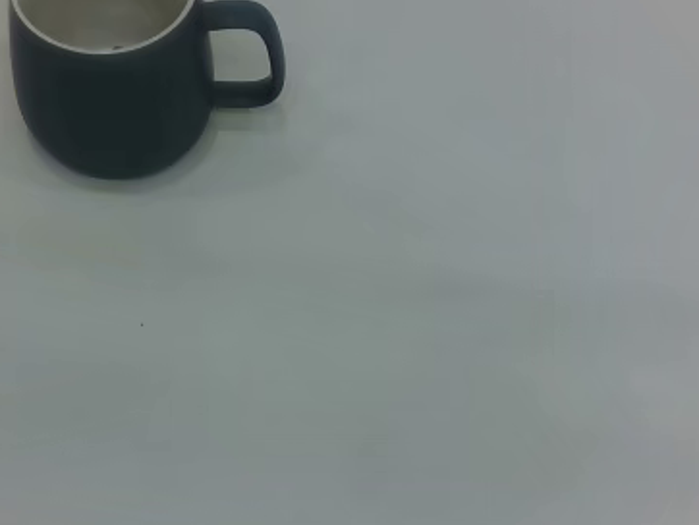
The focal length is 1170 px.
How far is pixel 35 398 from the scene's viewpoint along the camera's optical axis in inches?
19.67

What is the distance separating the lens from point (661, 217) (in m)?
0.580

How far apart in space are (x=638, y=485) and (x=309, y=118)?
0.238 m

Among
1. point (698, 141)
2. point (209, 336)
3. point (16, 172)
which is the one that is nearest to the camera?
point (209, 336)

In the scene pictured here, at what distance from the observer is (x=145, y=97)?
522 millimetres

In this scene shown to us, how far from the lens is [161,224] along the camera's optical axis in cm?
55.5

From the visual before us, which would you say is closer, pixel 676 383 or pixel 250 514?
pixel 250 514

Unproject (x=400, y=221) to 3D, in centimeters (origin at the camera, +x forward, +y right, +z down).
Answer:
(56.7, 2.4, -2.0)

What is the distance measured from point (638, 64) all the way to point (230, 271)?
24.5 centimetres

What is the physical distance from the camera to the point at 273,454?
1.622 feet

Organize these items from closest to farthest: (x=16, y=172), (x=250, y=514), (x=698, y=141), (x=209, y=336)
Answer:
(x=250, y=514)
(x=209, y=336)
(x=16, y=172)
(x=698, y=141)

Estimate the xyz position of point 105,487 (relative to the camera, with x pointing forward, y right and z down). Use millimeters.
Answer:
(480, -102, 94)

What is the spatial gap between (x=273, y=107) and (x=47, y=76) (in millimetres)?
126

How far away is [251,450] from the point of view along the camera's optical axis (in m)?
0.495

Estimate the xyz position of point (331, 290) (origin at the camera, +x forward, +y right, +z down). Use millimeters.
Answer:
(543, -8, 13)

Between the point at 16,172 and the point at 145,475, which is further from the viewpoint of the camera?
the point at 16,172

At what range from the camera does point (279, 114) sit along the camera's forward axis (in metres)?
0.597

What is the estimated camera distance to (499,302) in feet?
1.792

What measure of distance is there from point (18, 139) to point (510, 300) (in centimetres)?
25.1

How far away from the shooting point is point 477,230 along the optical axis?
1.861ft

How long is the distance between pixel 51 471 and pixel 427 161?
0.239 m

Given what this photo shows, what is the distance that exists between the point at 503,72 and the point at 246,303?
19.2 cm
